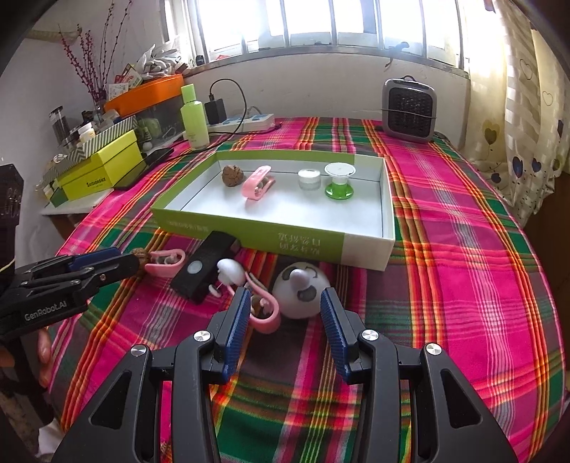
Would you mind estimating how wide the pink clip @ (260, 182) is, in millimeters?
around 28 millimeters

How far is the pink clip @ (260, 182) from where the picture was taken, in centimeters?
around 24.4 centimeters

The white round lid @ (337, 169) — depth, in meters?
around 0.224 meters

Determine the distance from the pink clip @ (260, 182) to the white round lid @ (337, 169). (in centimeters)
around 8.8 centimeters

